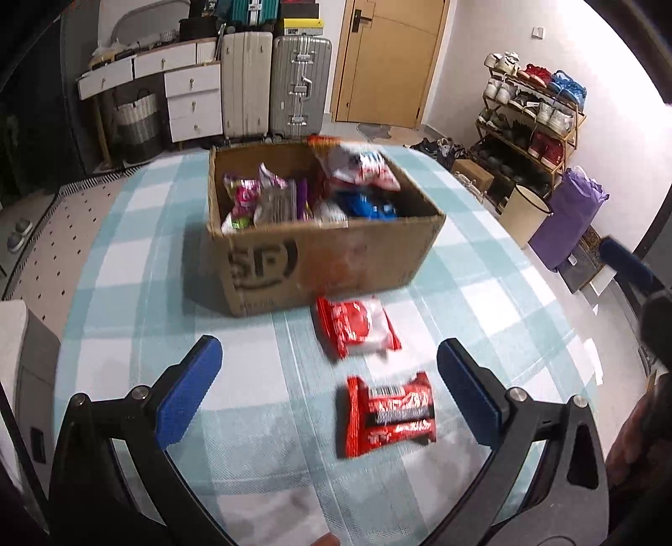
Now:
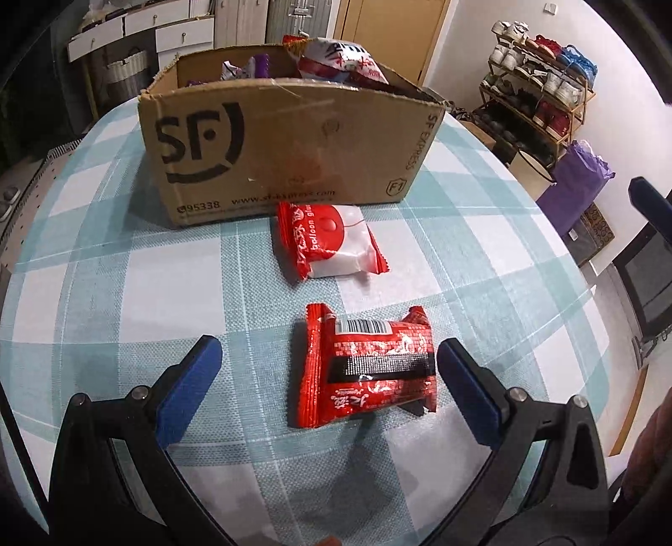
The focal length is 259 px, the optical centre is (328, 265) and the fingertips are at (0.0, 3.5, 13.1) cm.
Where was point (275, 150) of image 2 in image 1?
[318, 267]
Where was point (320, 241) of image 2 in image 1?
[353, 332]
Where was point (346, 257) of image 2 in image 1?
[372, 341]
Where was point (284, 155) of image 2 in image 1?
[324, 269]
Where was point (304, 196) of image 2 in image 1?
[336, 291]
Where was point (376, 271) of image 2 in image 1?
[392, 348]
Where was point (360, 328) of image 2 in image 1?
[384, 392]
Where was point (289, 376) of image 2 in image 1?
[336, 425]
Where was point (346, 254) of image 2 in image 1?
[372, 339]
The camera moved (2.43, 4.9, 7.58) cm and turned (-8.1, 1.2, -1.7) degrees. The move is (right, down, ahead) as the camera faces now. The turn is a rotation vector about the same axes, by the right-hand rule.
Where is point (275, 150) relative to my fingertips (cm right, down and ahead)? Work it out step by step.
Same point in image 1: (318, 267)
Lens distortion: too large to triangulate
Estimated depth ~ 17.2 cm
Right of the camera ~ -3.8 cm
Down from the camera ~ -8.3 cm
Offset = (right, down, depth) - fingertips = (-3.8, -8.3, 17.2) - (0.0, 3.5, 13.1) = (-3.8, -11.8, 4.1) cm
Would closing now pinch that exact spot? no
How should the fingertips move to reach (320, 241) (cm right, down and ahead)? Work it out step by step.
Same point in image 1: (353, 332)
Lens distortion: small
With the camera's turn undone = (353, 332) rotated by (8.1, -1.2, 1.7) degrees = (346, 295)
Parallax in y = 295 - 241 = 54 px
Pixels from centre = 295 - 265 = 30 px
Depth = (focal length * move down - pixels from centre * move ahead) / parallax = (259 * 4.9 - 30 * 7.58) / 54 = (1269.1 - 227.4) / 54 = 1041.7 / 54 = 19.3 cm
Right of the camera = (x - centre x) * depth / focal length = (320 - 328) * 19.3 / 259 = -0.6 cm
Down from the camera = (y - centre y) * depth / focal length = (241 - 265) * 19.3 / 259 = -1.8 cm
Offset = (right, down, depth) - fingertips = (-0.6, -1.8, 19.3) - (0.0, 3.5, 13.1) = (-0.6, -5.3, 6.2) cm
Would closing now pinch that exact spot? no
